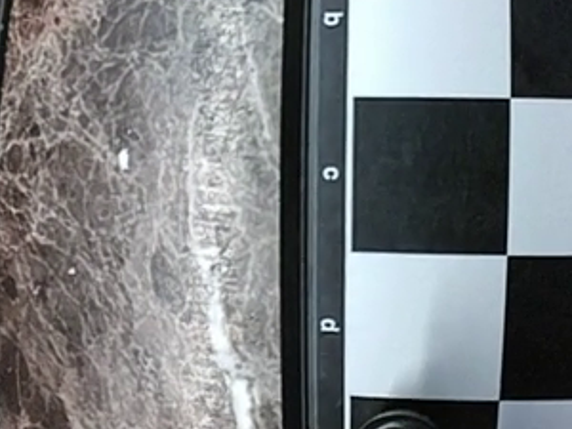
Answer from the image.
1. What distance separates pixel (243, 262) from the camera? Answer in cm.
15.7 cm
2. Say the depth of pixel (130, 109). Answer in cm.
15.9 cm
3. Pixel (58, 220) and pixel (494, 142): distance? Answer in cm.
11.2 cm
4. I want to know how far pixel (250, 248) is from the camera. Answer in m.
0.156 m
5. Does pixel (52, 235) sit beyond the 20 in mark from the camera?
Nope
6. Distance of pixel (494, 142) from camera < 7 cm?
Nope
